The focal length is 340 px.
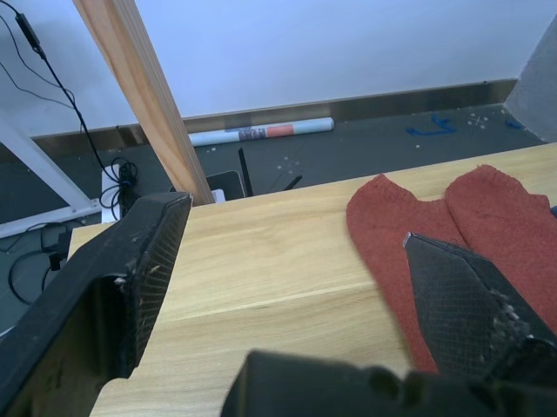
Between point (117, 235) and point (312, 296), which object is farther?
point (312, 296)

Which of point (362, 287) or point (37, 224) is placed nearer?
point (362, 287)

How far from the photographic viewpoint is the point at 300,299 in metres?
0.272

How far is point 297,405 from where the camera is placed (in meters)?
0.050

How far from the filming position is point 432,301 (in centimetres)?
8.6

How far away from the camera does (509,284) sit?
7.1 centimetres

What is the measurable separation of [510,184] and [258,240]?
0.728 ft

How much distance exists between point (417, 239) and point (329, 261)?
19.2 centimetres

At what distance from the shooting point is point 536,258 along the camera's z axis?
25.5 cm

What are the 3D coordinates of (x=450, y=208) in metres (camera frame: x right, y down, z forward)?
(0.144, -0.001, 0.285)

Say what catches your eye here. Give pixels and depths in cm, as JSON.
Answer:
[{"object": "red socks", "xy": [409, 217], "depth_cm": 29.0}]

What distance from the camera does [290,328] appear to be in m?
0.260

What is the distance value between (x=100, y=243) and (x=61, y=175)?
3.175ft

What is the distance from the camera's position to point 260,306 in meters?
0.273

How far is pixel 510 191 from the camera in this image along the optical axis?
11.23 inches

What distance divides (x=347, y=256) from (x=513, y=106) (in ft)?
4.154

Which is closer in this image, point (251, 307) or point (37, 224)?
point (251, 307)

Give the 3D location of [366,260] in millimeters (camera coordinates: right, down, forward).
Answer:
(70, 40, 272)
